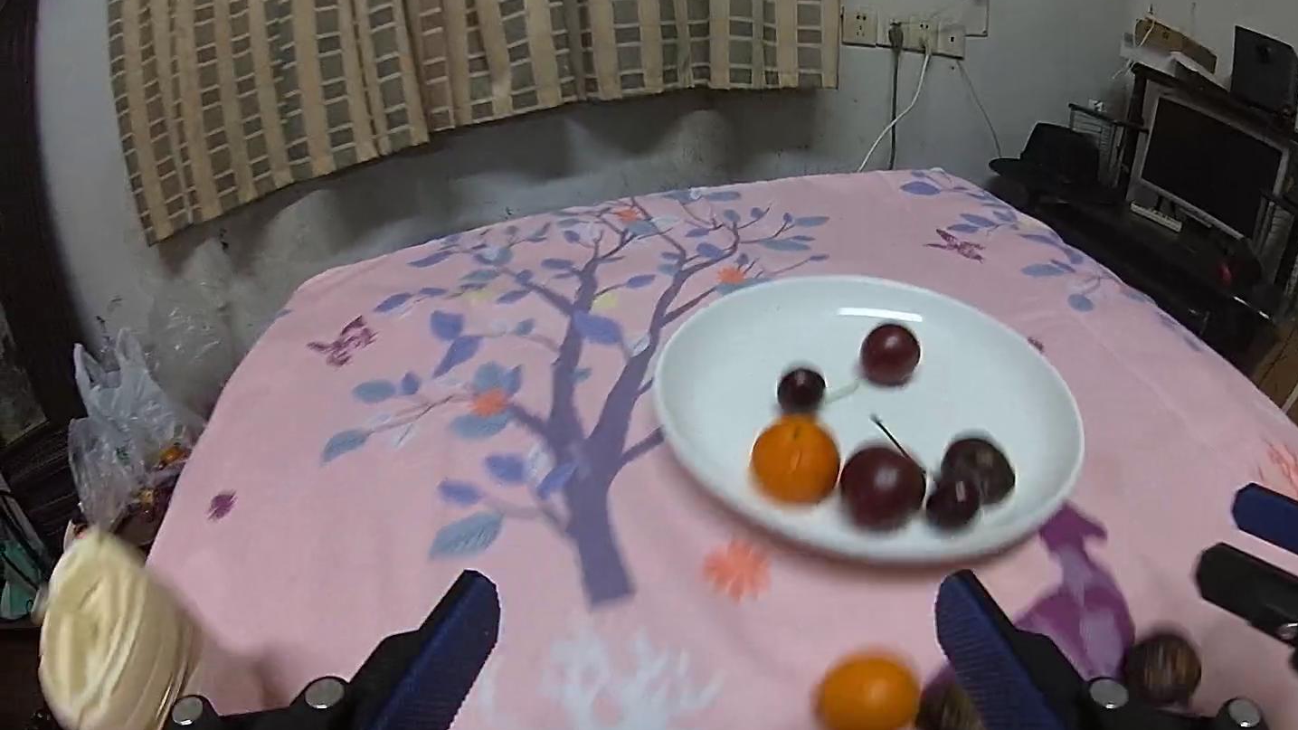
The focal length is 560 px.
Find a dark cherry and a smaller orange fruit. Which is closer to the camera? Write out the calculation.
Dark cherry: at (892, 350), depth ~ 33.1 cm
Smaller orange fruit: at (796, 456), depth ~ 26.0 cm
Depths: 26.0 < 33.1
Closer: smaller orange fruit
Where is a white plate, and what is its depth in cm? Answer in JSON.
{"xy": [982, 379], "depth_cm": 35.1}
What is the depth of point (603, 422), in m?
0.332
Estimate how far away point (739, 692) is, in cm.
20.7
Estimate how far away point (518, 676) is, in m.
0.210
